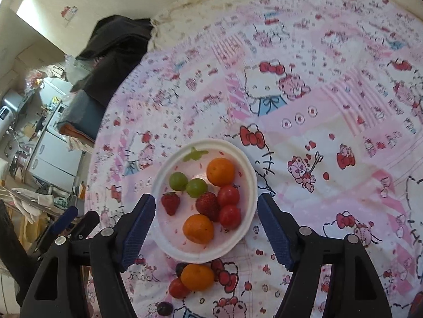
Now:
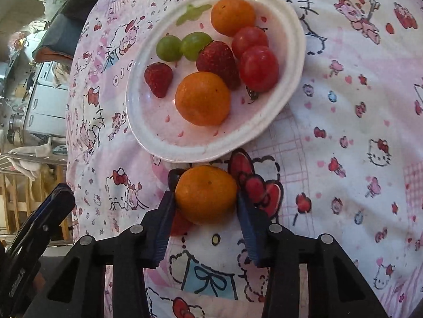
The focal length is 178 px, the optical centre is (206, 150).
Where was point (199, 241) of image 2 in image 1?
[192, 301]
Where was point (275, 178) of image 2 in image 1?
[235, 272]
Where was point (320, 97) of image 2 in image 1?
[261, 234]
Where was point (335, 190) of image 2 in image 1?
[265, 280]
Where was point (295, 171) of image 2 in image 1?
[245, 270]
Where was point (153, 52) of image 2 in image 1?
[166, 180]
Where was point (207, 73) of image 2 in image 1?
[201, 216]
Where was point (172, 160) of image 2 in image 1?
[179, 259]
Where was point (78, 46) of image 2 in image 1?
[99, 135]
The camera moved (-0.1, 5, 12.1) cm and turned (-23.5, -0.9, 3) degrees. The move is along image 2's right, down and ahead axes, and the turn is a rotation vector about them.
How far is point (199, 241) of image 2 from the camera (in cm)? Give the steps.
In image 1: (192, 301)
Lens distortion: too large to triangulate
Depth ≈ 12.6 cm
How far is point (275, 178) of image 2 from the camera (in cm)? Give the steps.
In image 1: (235, 272)
Lens distortion: too large to triangulate
Depth ≈ 11.5 cm
